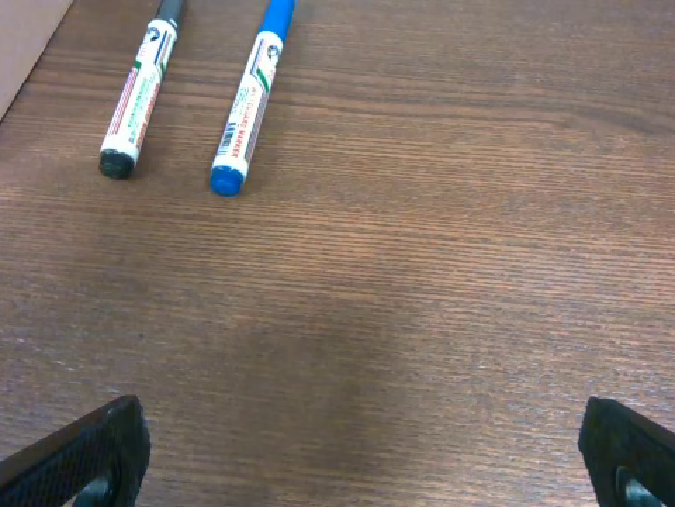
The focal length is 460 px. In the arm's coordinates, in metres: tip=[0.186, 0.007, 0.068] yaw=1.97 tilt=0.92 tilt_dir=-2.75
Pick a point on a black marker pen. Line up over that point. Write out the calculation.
Black marker pen: at (135, 97)
Where the gripper would land: (367, 451)
Error right in the image ≈ -0.118 m
Error up in the image ≈ 0.160 m
Image right, in the arm's axes = (cos(yaw), sin(yaw)) = (cos(1.97), sin(1.97)) = (-0.389, 0.921)
Image up, in the arm's axes = (-sin(yaw), cos(yaw)) = (-0.921, -0.389)
Move = error right · image right + error up · image up = -0.118 · (-0.389, 0.921) + 0.160 · (-0.921, -0.389) = (-0.101, -0.171) m
Goal = tip + move = (0.186, 0.007) + (-0.101, -0.171) = (0.085, -0.164) m
Distance to move = √((-0.101)² + (-0.171)²) = 0.199 m
Already lined up (within 0.02 m)? 0.199 ≥ 0.02, so no
